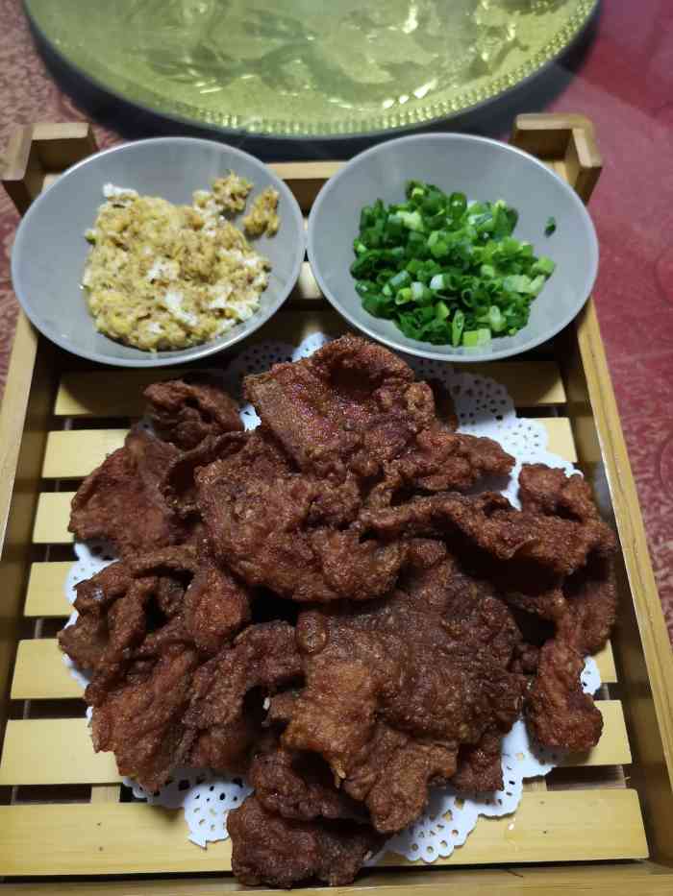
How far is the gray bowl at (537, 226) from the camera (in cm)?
32.9
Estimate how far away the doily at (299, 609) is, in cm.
29.8
